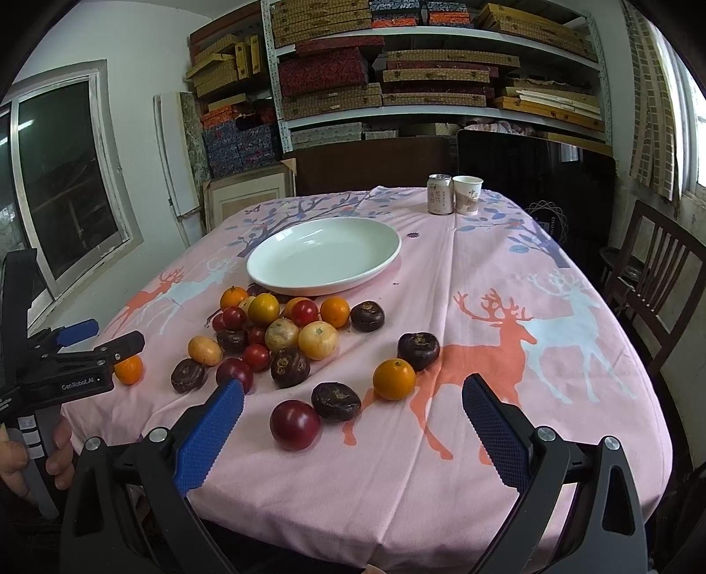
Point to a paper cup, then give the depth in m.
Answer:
(468, 194), 0.550 m

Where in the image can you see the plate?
(324, 255)

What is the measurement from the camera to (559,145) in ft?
2.938

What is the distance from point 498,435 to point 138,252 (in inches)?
64.42

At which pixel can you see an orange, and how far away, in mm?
[394, 379], 219 mm

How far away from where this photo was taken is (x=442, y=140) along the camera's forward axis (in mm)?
1143

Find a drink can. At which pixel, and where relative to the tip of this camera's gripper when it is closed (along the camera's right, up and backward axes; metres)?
(441, 194), offset (0.198, 0.283, -0.445)

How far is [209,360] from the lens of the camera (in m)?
0.275

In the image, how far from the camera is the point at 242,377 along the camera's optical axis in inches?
9.58

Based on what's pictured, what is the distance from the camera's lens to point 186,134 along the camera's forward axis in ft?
4.061

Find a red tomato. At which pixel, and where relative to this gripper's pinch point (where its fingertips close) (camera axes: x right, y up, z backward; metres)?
(294,424), offset (-0.046, -0.056, -0.057)

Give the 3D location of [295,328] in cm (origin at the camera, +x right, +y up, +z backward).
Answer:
(-6.4, -2.9, -28.9)

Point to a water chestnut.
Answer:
(336, 401)

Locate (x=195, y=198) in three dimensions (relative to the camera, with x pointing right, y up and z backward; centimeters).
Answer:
(-104.2, 67.0, -147.0)

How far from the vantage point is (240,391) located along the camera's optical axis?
0.351 feet

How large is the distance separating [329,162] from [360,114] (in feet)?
1.026

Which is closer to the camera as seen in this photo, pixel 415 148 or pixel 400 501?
pixel 400 501

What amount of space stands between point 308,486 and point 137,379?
0.279 m

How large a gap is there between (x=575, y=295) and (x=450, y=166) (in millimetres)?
1145

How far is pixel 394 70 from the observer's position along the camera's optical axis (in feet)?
3.192

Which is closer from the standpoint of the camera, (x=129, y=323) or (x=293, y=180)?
(x=129, y=323)

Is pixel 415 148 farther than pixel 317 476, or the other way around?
pixel 415 148

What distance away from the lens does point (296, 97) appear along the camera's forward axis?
112.9 centimetres
